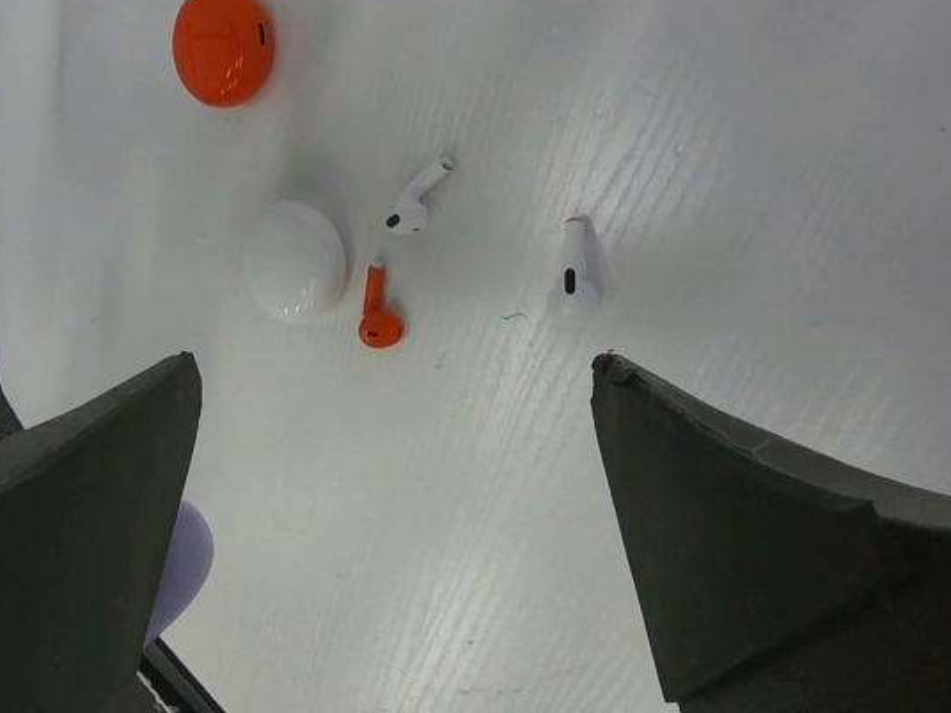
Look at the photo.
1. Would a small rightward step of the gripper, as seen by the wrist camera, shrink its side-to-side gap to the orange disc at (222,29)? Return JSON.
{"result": "no"}
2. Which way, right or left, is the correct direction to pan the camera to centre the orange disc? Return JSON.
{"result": "left"}
